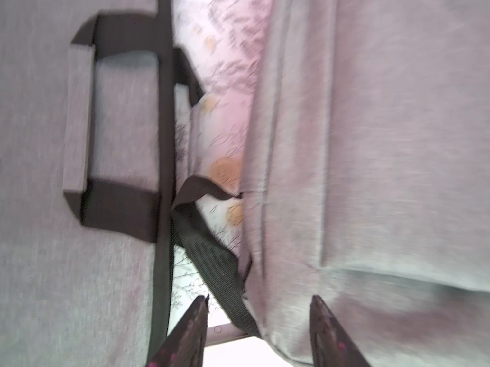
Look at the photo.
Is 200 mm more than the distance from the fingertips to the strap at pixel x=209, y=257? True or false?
true
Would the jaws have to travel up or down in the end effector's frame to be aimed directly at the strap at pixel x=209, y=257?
down
